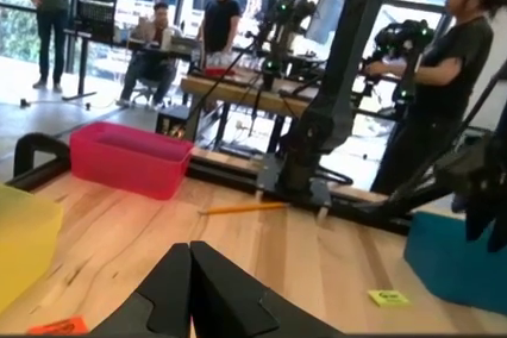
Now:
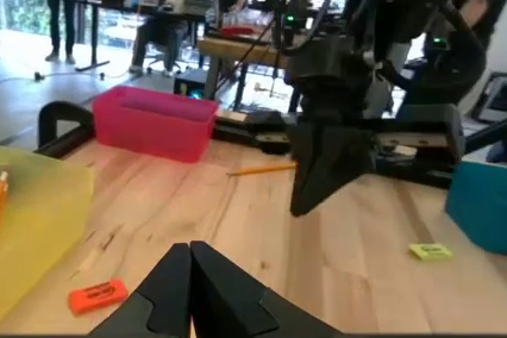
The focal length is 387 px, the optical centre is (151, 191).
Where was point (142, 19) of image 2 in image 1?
[130, 54]
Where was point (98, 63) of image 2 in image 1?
[84, 93]
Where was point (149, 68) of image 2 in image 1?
[133, 101]
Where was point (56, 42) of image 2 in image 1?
[45, 70]
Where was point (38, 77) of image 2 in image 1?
[24, 104]
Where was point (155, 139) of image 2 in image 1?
[129, 175]
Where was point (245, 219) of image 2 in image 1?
hidden
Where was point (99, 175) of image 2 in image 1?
[71, 208]
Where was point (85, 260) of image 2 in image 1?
[47, 295]
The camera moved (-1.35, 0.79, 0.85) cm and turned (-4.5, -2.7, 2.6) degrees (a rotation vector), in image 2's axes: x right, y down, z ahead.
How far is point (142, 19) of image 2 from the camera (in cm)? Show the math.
Match in image 1: (130, 54)
Lens distortion: small
Corrected for the turn = (130, 54) rotated by (4.5, 2.7, -2.6) degrees = (141, 20)
Disparity in x = 141 − 142 = -1 px, too small to triangulate
Depth ≈ 360.1 cm
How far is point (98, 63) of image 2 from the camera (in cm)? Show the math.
Match in image 1: (84, 93)
Lens distortion: small
Corrected for the turn = (84, 93) rotated by (4.5, 2.7, -2.6) degrees = (96, 64)
Disparity in x = 96 − 98 = -2 px, too small to triangulate
Depth ≈ 412.3 cm
